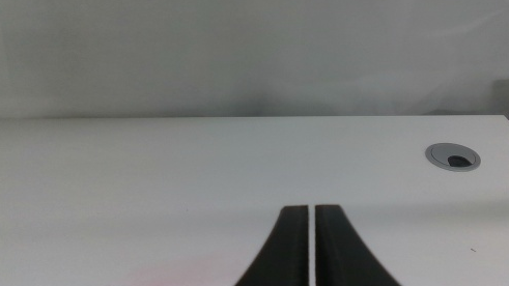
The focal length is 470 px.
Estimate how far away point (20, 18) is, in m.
0.528
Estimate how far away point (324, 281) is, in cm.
8.7
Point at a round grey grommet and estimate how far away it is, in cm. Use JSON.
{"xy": [452, 156], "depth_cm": 51.5}
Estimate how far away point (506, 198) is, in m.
0.450
